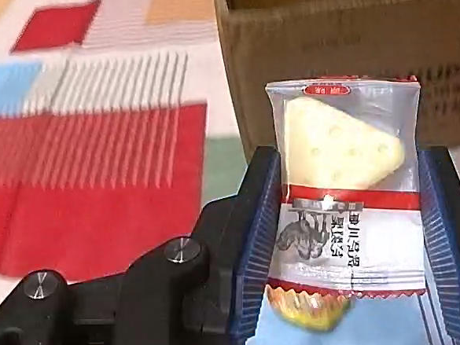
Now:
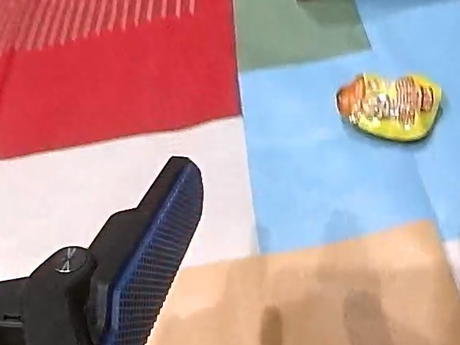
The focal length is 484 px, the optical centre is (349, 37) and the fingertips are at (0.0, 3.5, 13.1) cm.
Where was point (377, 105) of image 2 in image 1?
[297, 301]
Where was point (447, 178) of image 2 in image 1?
out of view
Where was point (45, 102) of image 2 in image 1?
[47, 242]
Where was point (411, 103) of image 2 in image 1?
[323, 302]
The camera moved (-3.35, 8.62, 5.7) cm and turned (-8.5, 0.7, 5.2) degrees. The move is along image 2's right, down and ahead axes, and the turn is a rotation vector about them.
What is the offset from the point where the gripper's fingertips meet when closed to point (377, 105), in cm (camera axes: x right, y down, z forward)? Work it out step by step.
In image 1: (297, 301)
Lens distortion: too large to triangulate
Estimated depth ≈ 21.1 cm
Right of the camera = (x - centre x) · depth / focal length = (377 - 349) · 21.1 / 484 = 1.2 cm
Down from the camera = (y - centre y) · depth / focal length = (105 - 37) · 21.1 / 484 = 3.0 cm
Offset = (right, down, depth) - fingertips = (1.2, 3.0, 21.1) - (0.0, 3.5, 13.1) = (1.2, -0.5, 8.0) cm
Between the fingers? no
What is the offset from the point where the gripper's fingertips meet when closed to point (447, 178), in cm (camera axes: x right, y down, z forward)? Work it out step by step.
In image 1: out of view, so can't triangulate
Estimated depth ≈ 20.0 cm
Right of the camera ≈ 4.2 cm
Down from the camera ≈ 6.1 cm
Offset = (right, down, depth) - fingertips = (4.2, 6.1, 20.0) - (0.0, 3.5, 13.1) = (4.2, 2.6, 6.9) cm
Between the fingers? no
